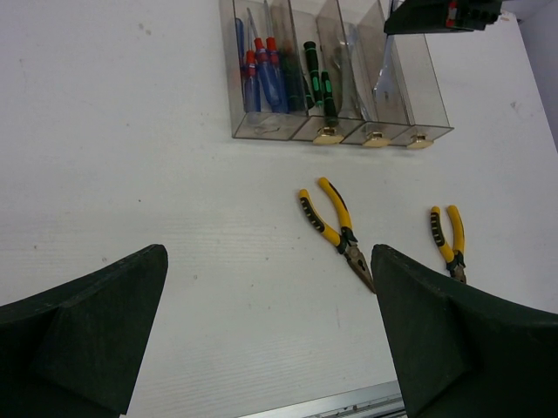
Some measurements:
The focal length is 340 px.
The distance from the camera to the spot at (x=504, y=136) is 63.8 centimeters.
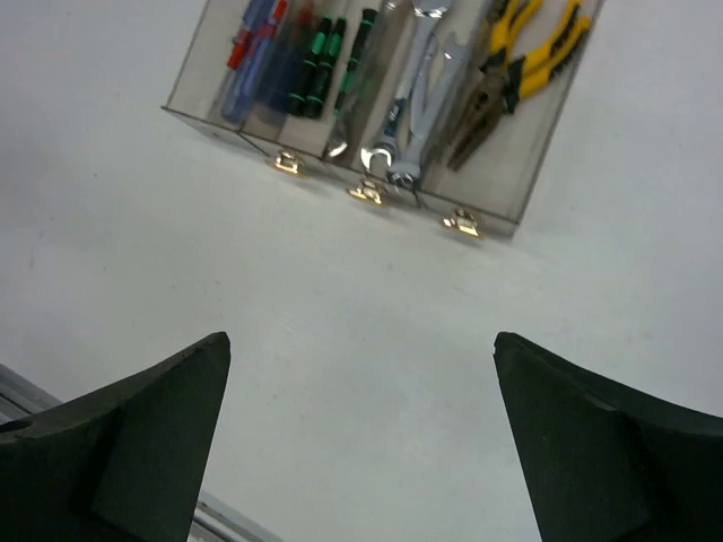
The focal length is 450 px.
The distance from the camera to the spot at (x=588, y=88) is 36.4 centimeters.
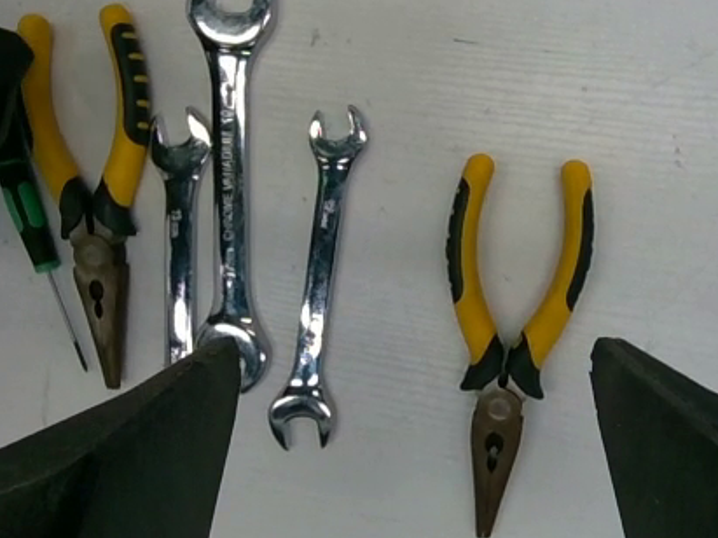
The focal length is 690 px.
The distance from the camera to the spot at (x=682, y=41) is 25.8 centimeters.
